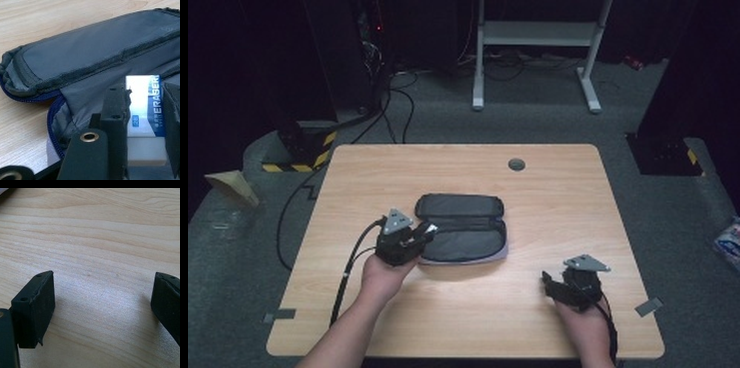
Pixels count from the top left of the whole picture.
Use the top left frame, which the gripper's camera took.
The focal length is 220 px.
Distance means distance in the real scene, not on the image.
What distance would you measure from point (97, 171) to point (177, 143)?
3.4 centimetres

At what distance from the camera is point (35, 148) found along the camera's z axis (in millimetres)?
188

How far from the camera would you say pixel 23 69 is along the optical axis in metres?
0.206

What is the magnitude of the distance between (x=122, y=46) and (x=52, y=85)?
70 millimetres

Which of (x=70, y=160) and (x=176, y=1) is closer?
(x=70, y=160)

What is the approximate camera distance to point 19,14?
30.8cm

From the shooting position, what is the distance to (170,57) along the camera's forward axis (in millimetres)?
223

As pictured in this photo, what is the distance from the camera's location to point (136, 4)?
328mm

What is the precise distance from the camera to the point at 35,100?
0.583 feet

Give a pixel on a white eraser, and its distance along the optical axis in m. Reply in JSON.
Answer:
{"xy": [144, 115], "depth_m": 0.096}

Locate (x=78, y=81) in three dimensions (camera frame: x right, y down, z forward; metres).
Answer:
(-0.009, -0.007, 0.186)

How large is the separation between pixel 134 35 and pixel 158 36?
0.086 ft

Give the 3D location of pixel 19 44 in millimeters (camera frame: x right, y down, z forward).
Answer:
(-78, -52, 269)

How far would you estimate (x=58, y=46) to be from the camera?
0.741 feet

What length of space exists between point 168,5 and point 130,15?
100 mm

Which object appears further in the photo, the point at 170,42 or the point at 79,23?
the point at 79,23

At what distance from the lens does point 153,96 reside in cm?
10.4

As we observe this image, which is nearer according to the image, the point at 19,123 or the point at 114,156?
the point at 114,156
